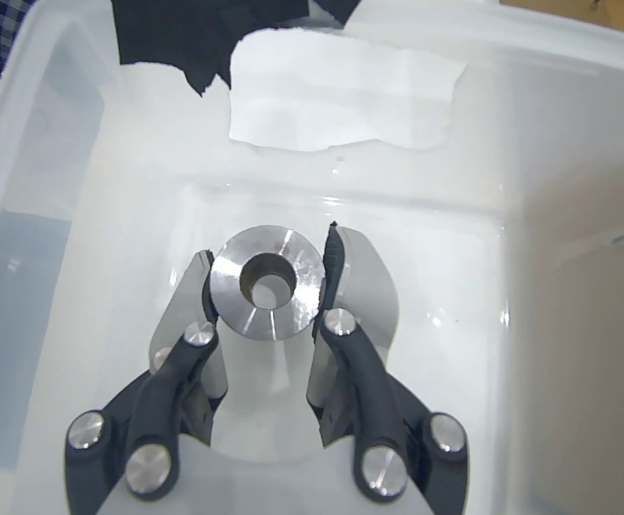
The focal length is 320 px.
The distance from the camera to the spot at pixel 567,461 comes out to 12.2cm.
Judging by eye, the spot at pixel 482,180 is 14.5cm from the camera.
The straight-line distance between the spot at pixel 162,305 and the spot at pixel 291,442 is 8.9cm.
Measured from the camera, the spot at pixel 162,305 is 14.8cm away.
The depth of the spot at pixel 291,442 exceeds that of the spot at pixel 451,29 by 6.7cm.
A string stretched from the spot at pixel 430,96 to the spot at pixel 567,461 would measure 14.4cm.
